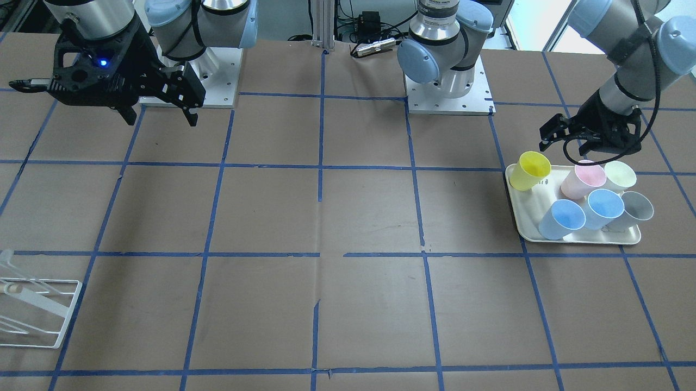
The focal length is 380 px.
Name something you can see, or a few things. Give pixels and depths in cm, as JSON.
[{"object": "white wire dish rack", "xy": [13, 290], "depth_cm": 61.4}, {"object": "grey plastic cup", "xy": [637, 207], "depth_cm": 89.4}, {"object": "pale green plastic cup", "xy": [619, 176], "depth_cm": 93.9}]
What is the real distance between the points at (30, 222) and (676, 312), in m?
1.449
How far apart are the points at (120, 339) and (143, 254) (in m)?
0.177
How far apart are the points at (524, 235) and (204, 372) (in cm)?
75.3
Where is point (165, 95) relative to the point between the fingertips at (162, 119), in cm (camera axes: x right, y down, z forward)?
3.7, -1.8, -6.9
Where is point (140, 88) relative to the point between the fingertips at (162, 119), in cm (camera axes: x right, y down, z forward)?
1.2, -2.2, -8.4
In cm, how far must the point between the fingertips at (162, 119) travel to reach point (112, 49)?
16.1
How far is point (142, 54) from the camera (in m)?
0.441
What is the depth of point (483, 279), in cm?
84.2
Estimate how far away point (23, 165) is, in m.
0.935
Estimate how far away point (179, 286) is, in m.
0.802
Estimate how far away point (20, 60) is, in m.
1.104
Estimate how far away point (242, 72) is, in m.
1.118
